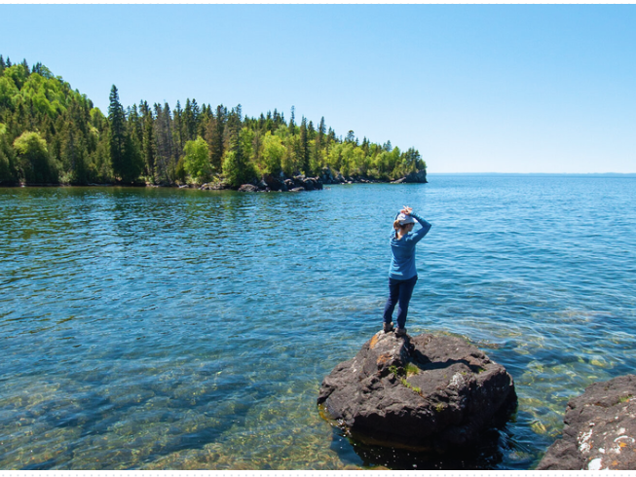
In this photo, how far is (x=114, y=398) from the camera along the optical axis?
9.38 metres

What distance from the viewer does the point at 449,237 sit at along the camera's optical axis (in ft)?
109

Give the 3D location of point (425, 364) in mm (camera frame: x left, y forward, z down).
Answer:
(-2415, 9255, 2849)

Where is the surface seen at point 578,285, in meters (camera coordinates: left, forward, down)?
(-11.71, 18.54, 2.13)

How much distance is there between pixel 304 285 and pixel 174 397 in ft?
32.9

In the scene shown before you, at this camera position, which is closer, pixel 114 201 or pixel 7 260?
pixel 7 260

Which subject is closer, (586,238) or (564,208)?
(586,238)

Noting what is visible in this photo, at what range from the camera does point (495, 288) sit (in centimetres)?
1826

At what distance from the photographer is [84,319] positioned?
14273 millimetres

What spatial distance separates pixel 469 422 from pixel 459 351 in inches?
72.5

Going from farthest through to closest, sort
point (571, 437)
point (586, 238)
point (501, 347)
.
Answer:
1. point (586, 238)
2. point (501, 347)
3. point (571, 437)

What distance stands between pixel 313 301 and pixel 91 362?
8192 millimetres

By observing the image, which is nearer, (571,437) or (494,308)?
(571,437)

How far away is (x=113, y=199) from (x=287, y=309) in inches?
2494

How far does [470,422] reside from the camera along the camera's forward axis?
788 centimetres

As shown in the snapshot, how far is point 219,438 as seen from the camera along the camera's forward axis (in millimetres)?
8084

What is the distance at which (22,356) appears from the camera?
1137 cm

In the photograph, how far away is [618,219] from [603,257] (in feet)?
88.2

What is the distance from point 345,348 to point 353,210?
48.5 m

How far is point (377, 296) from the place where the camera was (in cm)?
1716

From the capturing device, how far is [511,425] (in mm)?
8487

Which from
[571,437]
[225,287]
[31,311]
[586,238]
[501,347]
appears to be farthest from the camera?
[586,238]

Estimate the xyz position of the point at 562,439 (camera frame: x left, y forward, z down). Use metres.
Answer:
(-4.46, 7.50, 3.67)
